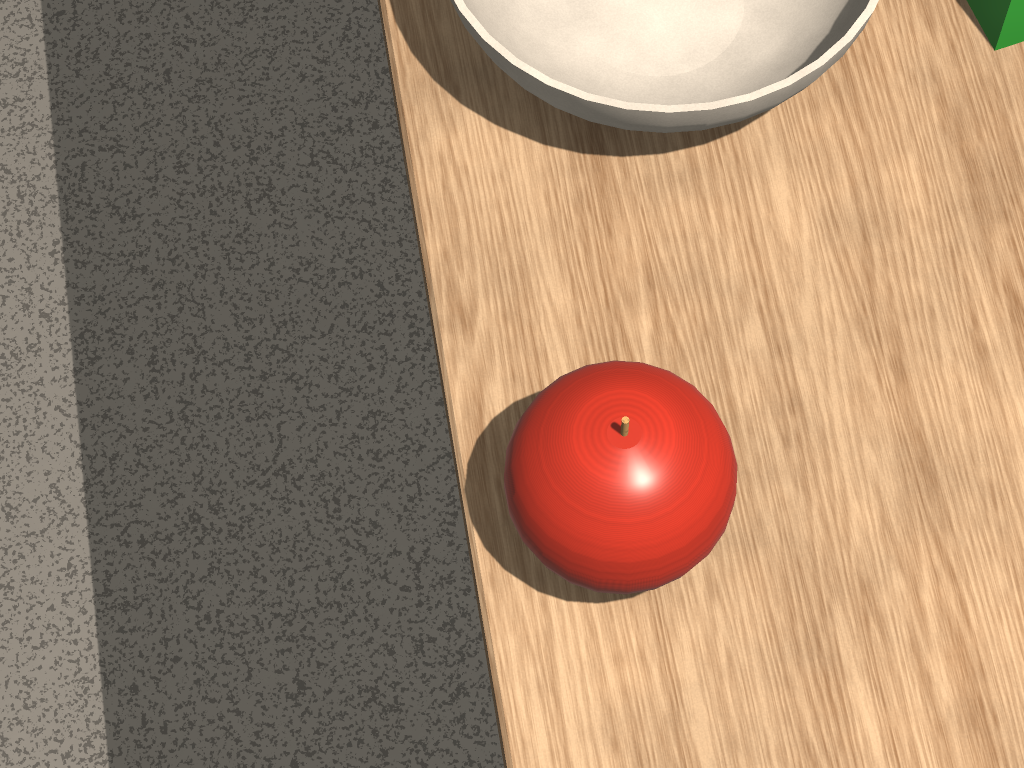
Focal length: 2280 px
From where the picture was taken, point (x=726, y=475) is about 75.8 centimetres away.
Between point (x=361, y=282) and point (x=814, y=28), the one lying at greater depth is point (x=361, y=282).
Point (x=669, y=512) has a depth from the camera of 74.2 centimetres.
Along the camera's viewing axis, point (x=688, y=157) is 87.4 centimetres out.
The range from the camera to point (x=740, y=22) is 89.6 centimetres.
